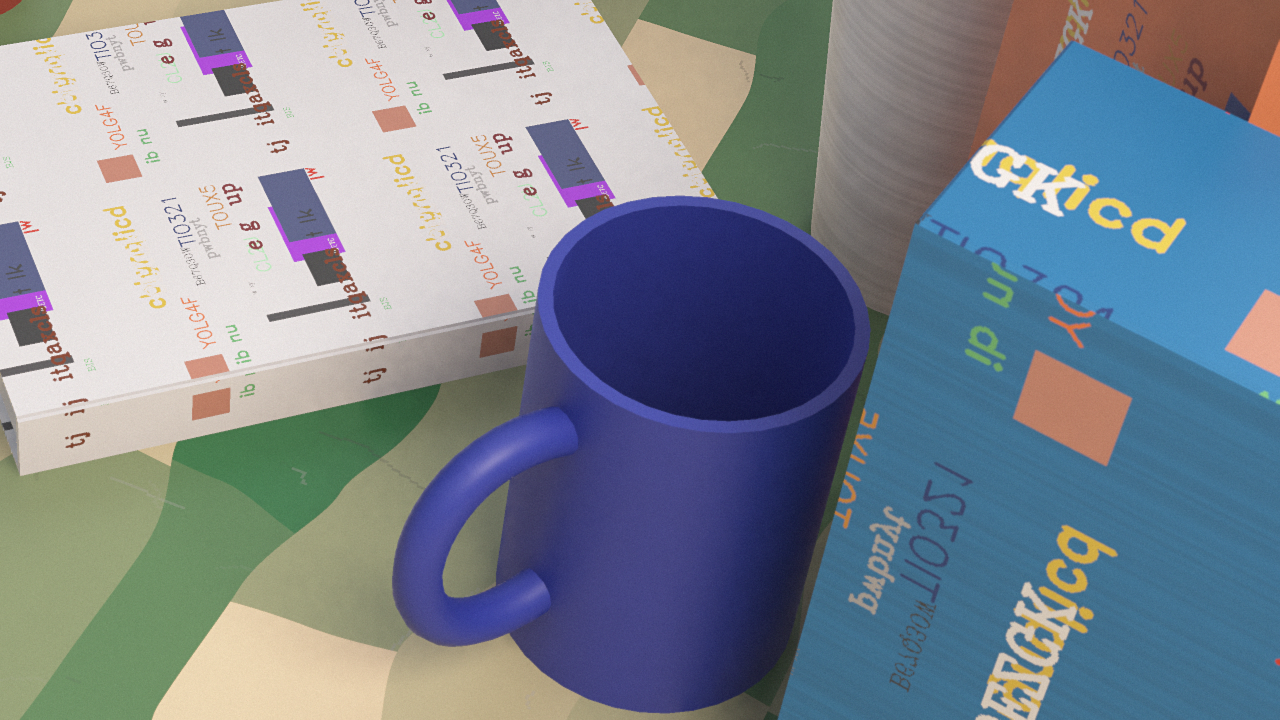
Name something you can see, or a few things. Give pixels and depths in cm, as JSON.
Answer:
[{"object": "book", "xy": [296, 207], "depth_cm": 64.1}]

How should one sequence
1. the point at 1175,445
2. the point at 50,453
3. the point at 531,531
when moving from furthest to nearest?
the point at 50,453, the point at 531,531, the point at 1175,445

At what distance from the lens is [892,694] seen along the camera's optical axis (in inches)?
20.09

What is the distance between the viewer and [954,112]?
2.009 feet

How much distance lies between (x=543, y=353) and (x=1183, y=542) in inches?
5.42

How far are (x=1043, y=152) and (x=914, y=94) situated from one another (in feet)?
0.53

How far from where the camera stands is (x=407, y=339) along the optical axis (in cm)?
61.7

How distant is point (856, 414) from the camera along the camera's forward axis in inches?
25.34

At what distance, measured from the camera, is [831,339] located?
1.822 feet

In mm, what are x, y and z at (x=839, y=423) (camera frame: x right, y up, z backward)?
(39, -12, -533)

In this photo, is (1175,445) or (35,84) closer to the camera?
(1175,445)

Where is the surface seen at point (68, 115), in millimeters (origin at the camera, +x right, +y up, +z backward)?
(-136, 58, -653)

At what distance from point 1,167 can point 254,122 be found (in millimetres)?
61

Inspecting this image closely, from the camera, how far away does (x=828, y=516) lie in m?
0.62

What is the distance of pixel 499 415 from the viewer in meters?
0.63

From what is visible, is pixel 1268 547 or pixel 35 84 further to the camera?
pixel 35 84

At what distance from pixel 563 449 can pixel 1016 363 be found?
0.11 metres

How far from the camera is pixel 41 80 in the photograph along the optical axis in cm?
66.1
